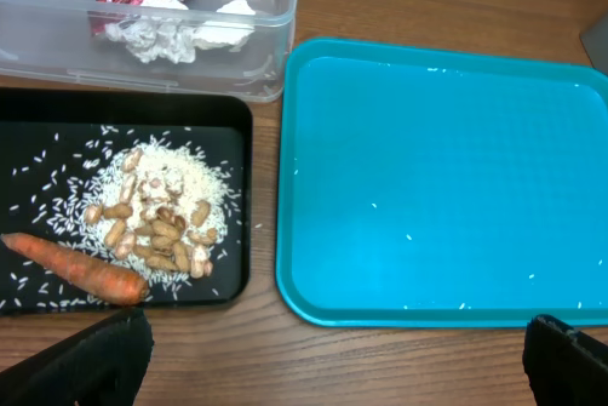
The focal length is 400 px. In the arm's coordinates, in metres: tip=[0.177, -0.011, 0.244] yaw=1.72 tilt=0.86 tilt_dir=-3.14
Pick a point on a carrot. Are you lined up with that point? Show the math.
Carrot: at (102, 279)
Going straight down, the gripper lands at: (284, 346)
Error right in the image ~ -0.141 m
Error up in the image ~ 0.043 m
Image right, in the arm's axes = (cos(yaw), sin(yaw)) = (cos(1.72), sin(1.72)) = (-0.149, 0.989)
Image up, in the arm's axes = (-sin(yaw), cos(yaw)) = (-0.989, -0.149)
Move = error right * image right + error up * image up = -0.141 * (-0.149, 0.989) + 0.043 * (-0.989, -0.149) = (-0.022, -0.146) m
New position = tip + move = (0.177, -0.011) + (-0.022, -0.146) = (0.155, -0.157) m
Length of the move = sqrt((-0.022)**2 + (-0.146)**2) = 0.148 m
Lined up (within 0.02 m)? 0.148 >= 0.02, so no
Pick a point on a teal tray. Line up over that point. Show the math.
Teal tray: at (474, 218)
Going straight down, the gripper lands at: (284, 346)
Error right in the image ~ 0.182 m
Error up in the image ~ 0.123 m
Image right, in the arm's axes = (cos(yaw), sin(yaw)) = (cos(1.72), sin(1.72)) = (-0.149, 0.989)
Image up, in the arm's axes = (-sin(yaw), cos(yaw)) = (-0.989, -0.149)
Move = error right * image right + error up * image up = 0.182 * (-0.149, 0.989) + 0.123 * (-0.989, -0.149) = (-0.149, 0.162) m
New position = tip + move = (0.177, -0.011) + (-0.149, 0.162) = (0.028, 0.151) m
Length of the move = sqrt((-0.149)**2 + 0.162**2) = 0.220 m
Lined up already (within 0.02 m)? 0.220 >= 0.02, so no
